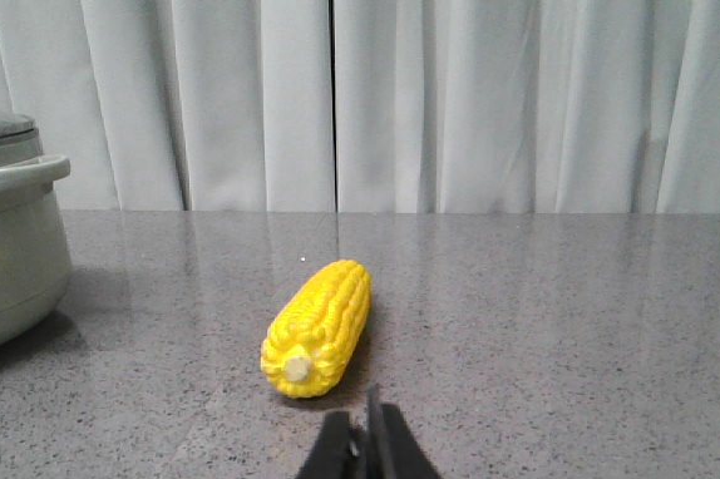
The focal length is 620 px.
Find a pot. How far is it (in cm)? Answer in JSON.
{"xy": [11, 253], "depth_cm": 38.4}
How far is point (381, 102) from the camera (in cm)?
73.0
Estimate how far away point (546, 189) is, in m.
0.750
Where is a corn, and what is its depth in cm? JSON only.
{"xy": [310, 344], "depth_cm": 32.2}
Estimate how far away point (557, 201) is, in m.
0.750
